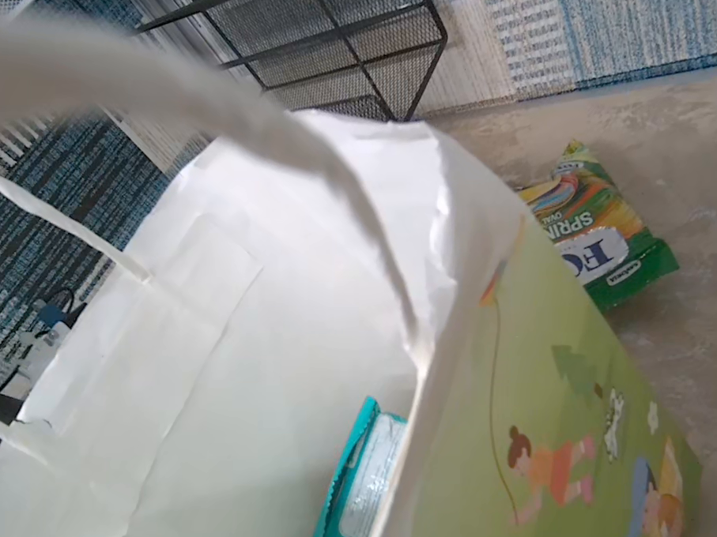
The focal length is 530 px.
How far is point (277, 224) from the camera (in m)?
0.239
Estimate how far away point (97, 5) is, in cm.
69.8
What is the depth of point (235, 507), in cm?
25.1
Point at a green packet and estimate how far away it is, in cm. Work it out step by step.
Location: (614, 255)
Edges: (553, 175), (642, 288)
Span in the image = sqrt((642 - 553)**2 + (288 - 175)**2) = 144 px
Actual span ~ 10.4 cm
Distance from the camera = focal length * actual span / span in the image = 530 * 10.4 / 144 = 38.3 cm
